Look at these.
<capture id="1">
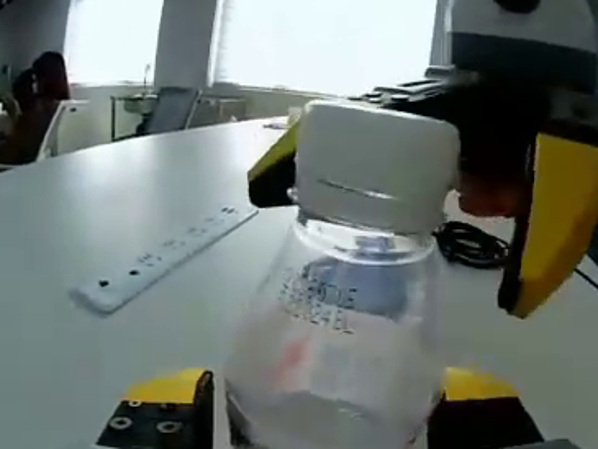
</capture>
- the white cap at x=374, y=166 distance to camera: 5.5 centimetres.
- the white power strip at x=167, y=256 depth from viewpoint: 34.4 centimetres.
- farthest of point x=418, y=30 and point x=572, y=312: Point x=418, y=30.
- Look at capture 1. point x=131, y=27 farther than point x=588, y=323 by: 251.7 centimetres.
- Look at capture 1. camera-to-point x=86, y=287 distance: 27.0 centimetres.
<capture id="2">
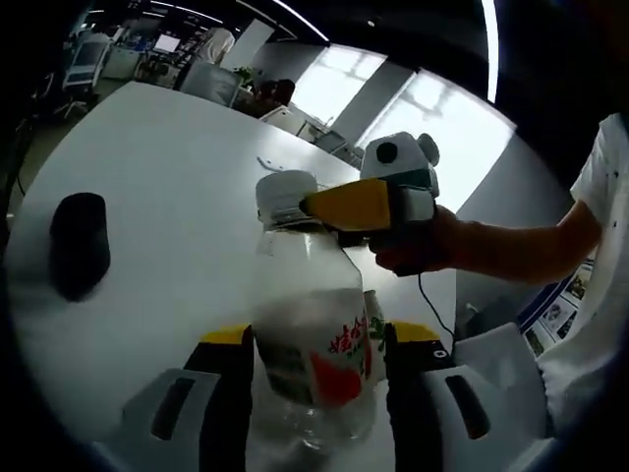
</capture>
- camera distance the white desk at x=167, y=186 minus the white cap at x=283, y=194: 11.1 centimetres.
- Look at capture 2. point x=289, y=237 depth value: 9.3 centimetres.
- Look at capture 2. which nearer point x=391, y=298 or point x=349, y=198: Point x=349, y=198.
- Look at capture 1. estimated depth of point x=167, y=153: 79.6 centimetres.
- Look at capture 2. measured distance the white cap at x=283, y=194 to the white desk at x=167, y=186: 21.1 centimetres.
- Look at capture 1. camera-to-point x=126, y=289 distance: 27.9 centimetres.
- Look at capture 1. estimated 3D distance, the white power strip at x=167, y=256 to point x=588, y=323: 48.0 centimetres.
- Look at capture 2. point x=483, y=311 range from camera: 151.4 centimetres.
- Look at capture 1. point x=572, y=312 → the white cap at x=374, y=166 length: 41.1 centimetres.
